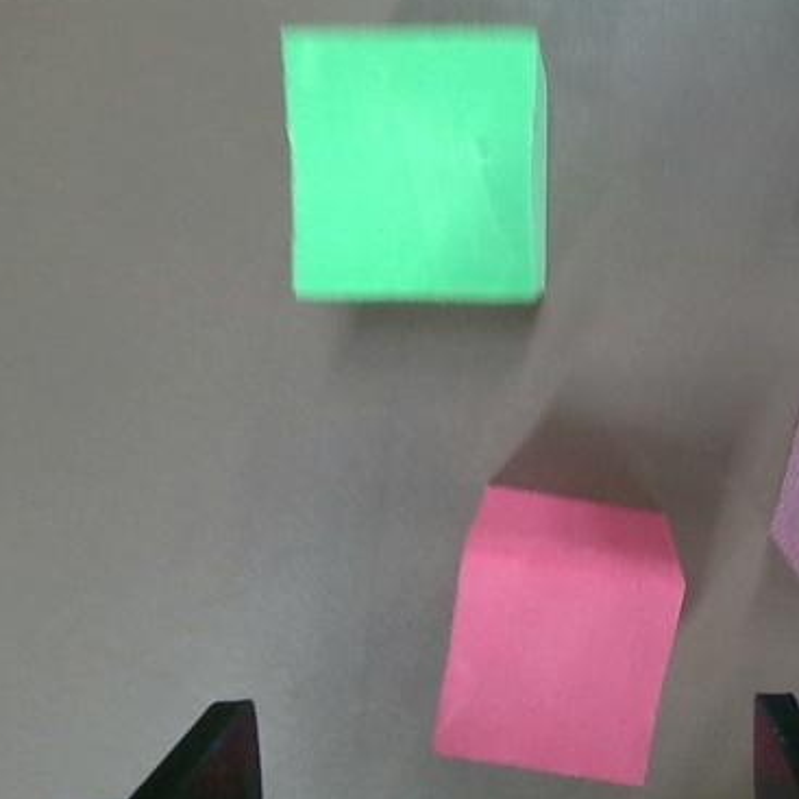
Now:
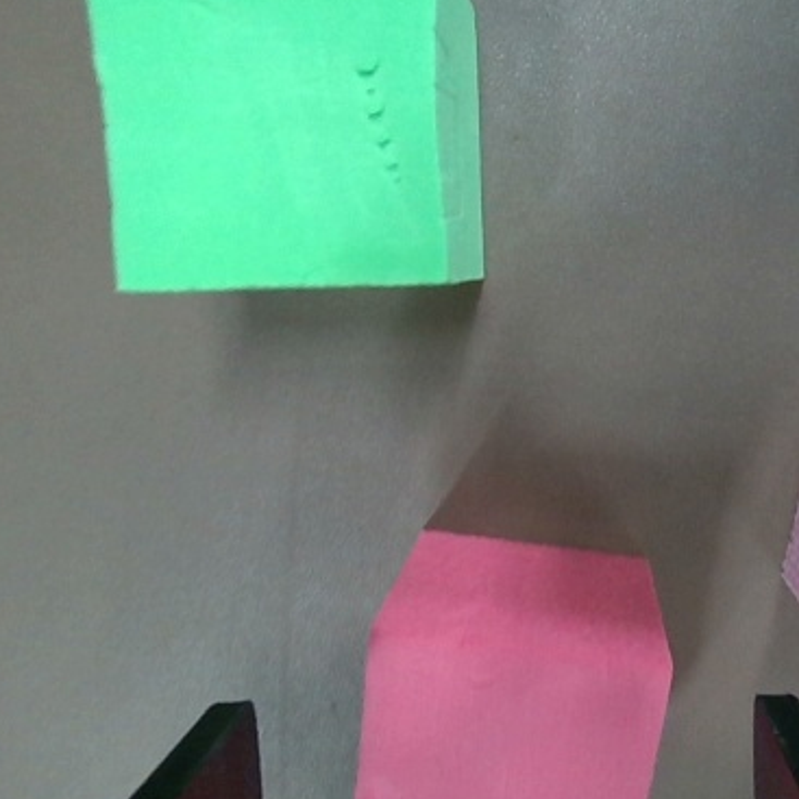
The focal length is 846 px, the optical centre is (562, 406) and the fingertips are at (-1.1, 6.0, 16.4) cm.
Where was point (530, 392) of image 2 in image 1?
[577, 379]
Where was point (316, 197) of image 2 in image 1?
[441, 233]
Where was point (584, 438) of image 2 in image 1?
[619, 416]
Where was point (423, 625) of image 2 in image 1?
[499, 550]
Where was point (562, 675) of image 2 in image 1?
[602, 593]
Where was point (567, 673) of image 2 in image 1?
[605, 591]
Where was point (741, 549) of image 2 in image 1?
[739, 508]
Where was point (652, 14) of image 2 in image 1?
[684, 87]
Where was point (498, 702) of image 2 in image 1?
[554, 610]
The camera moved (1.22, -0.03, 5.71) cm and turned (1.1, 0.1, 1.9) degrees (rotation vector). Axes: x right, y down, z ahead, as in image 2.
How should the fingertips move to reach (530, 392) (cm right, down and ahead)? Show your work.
Match in image 1: (577, 379)
Lens distortion: small
Corrected for the turn = (577, 379) rotated by (-1.1, -0.1, -1.9) degrees = (575, 395)
Parallax in x = 575 - 530 = 45 px
Pixels from centre = 575 - 562 = 13 px
Depth = (focal length * move right - pixels from centre * move ahead) / parallax = (846 * 1.22 - 13 * 5.71) / 45 = (1032.12 - 74.23) / 45 = 957.89 / 45 = 21.3 cm
Right of the camera = (x - centre x) * depth / focal length = (530 - 562) * 21.3 / 846 = -0.8 cm
Down from the camera = (y - centre y) * depth / focal length = (392 - 406) * 21.3 / 846 = -0.4 cm
From the fingertips = (right, down, depth) - fingertips = (-0.8, -0.4, 21.3) - (-1.1, 6.0, 16.4) = (0.3, -6.4, 4.9) cm
Between the fingers? no
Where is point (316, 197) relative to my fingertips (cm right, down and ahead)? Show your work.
Match in image 1: (441, 233)
Lens distortion: small
Corrected for the turn = (441, 233) rotated by (-1.1, -0.1, -1.9) degrees = (435, 254)
Parallax in x = 435 - 316 = 119 px
Pixels from centre = 435 - 562 = -127 px
Depth = (focal length * move right - pixels from centre * move ahead) / parallax = (846 * 1.22 - (-127) * 5.71) / 119 = (1032.12 - (-725.17)) / 119 = 1757.29 / 119 = 14.8 cm
Right of the camera = (x - centre x) * depth / focal length = (316 - 562) * 14.8 / 846 = -4.3 cm
Down from the camera = (y - centre y) * depth / focal length = (197 - 406) * 14.8 / 846 = -3.7 cm
From the fingertips = (right, down, depth) - fingertips = (-4.3, -3.7, 14.8) - (-1.1, 6.0, 16.4) = (-3.2, -9.7, -1.6) cm
Between the fingers? no
